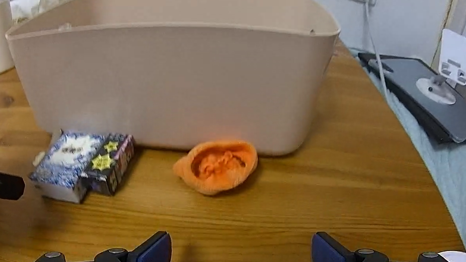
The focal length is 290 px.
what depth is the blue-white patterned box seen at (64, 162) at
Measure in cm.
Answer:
20.6 cm
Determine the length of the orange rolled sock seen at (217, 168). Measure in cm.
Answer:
6.1 cm
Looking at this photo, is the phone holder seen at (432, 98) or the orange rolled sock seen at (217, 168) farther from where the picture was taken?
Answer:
the phone holder
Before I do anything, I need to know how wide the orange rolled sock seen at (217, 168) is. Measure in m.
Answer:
0.041 m
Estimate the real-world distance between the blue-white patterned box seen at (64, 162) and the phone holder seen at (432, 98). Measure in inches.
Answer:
24.4 in
